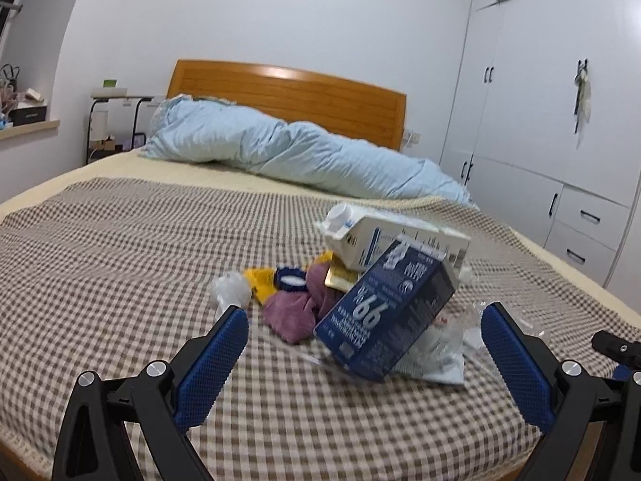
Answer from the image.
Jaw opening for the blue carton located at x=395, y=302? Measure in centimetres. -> Something like 8 centimetres.
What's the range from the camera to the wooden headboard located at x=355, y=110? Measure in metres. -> I'd say 2.04 metres.
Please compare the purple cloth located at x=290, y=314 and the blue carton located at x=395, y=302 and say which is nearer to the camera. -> Pretty sure it's the blue carton.
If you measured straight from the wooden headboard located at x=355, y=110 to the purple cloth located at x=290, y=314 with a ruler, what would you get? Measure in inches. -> Looks like 78 inches.
